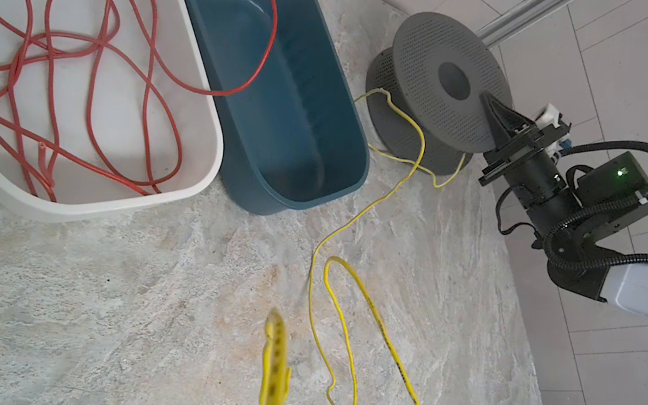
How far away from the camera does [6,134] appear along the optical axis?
0.278 metres

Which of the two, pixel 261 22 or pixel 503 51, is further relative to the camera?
pixel 503 51

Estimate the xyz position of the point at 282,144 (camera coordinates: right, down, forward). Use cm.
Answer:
(-4.8, -5.5, 46.3)

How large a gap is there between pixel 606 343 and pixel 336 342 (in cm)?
56.6

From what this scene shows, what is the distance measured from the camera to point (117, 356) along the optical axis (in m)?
0.288

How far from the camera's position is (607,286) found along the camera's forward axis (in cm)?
49.5

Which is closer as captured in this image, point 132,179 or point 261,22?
point 132,179

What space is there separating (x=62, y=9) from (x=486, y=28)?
786 millimetres

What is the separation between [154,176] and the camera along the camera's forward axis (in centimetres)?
34.5

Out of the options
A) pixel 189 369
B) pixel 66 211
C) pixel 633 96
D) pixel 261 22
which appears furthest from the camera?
pixel 633 96

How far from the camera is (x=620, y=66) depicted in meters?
0.759

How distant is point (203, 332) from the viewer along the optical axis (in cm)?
33.9

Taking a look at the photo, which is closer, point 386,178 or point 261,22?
point 261,22

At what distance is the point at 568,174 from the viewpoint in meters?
0.575

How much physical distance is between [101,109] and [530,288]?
2.584ft

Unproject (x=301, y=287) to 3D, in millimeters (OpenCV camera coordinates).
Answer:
(-25, 85, 428)

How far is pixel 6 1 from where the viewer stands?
30.4 cm

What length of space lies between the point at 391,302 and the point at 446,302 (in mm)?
127

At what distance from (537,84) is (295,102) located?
0.563 m

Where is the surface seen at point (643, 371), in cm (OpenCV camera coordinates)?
(52.0, 26.2, 70.0)

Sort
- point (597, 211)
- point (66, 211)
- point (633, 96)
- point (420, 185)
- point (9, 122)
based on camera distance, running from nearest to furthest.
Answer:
point (66, 211) < point (9, 122) < point (597, 211) < point (420, 185) < point (633, 96)

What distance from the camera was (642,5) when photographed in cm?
74.5

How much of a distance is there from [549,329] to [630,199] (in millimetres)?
376
